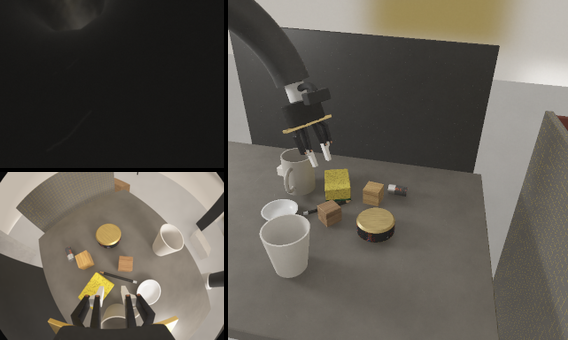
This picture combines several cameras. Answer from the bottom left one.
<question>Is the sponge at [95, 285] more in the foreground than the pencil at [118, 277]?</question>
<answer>Yes.</answer>
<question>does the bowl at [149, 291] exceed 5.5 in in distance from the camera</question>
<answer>Yes.</answer>
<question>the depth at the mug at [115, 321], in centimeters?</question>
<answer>Estimated at 20.7 cm.</answer>
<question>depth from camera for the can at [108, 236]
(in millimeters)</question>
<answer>Close to 258 mm.</answer>
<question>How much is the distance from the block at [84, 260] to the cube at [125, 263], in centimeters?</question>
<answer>11.8 cm</answer>
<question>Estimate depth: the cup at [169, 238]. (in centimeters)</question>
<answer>23.4 cm.</answer>
